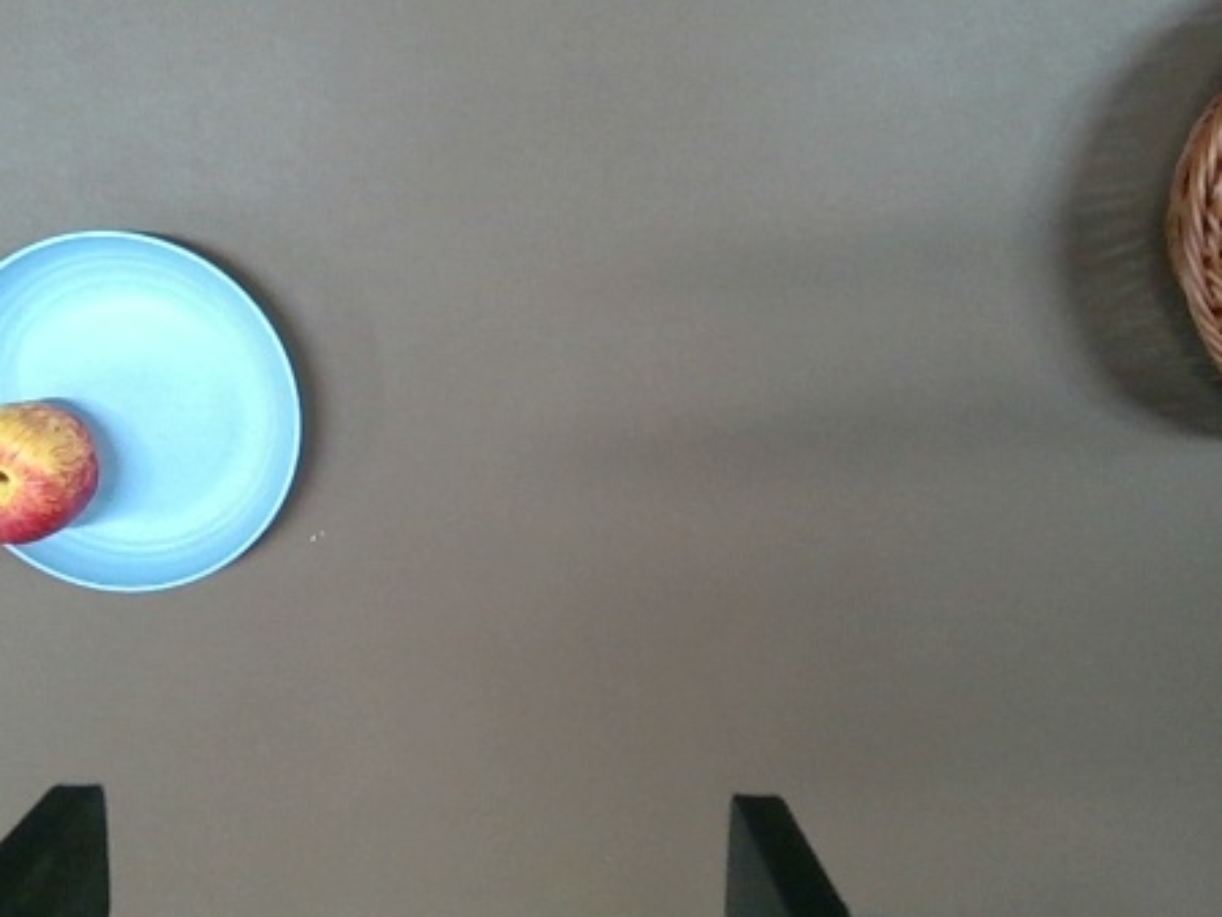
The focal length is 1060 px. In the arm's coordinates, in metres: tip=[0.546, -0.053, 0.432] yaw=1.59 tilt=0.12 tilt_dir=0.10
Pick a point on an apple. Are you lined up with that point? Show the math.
Apple: pixel (23, 469)
Where the gripper would land: (460, 403)
Offset right in the picture ≈ -0.222 m
Offset up in the picture ≈ -0.019 m
Picture right, in the arm's axes = (cos(yaw), sin(yaw)) = (cos(1.59), sin(1.59)) = (-0.019, 1.000)
Picture up, in the arm's axes = (-sin(yaw), cos(yaw)) = (-1.000, -0.019)
Move = offset right × picture right + offset up × picture up = -0.222 × (-0.019, 1.000) + (-0.019) × (-1.000, -0.019) = (0.023, -0.222) m
Target = tip + move = (0.546, -0.053) + (0.023, -0.222) = (0.569, -0.275) m
Length of the move = √(0.023² + (-0.222)²) = 0.223 m
Lined up (within 0.02 m)? 0.223 ≥ 0.02, so no
